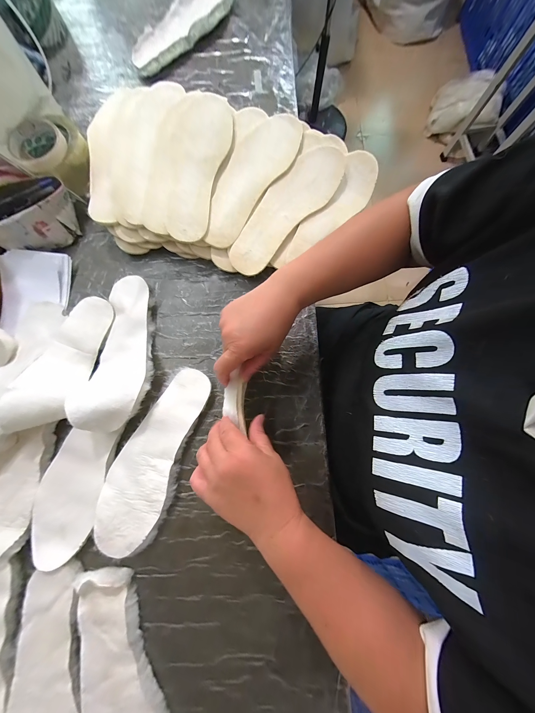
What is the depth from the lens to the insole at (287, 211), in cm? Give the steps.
Edge pixels: (341, 150), (232, 265)
Actual span parallel to the image plane ≈ 26.7 cm
Span in the image = √((341 - 232)² + (265 - 150)²) = 158 px
Focal length ≈ 250 px
Distance from the camera = focal length × actual span / span in the image = 250 × 26.7 / 158 = 42.2 cm
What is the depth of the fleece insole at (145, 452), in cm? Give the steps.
Edge pixels: (185, 368), (108, 556)
Actual span parallel to the image plane ≈ 30.6 cm
Span in the image = √((185 - 108)² + (556 - 368)²) = 203 px
Distance from the camera = focal length × actual span / span in the image = 250 × 30.6 / 203 = 37.7 cm
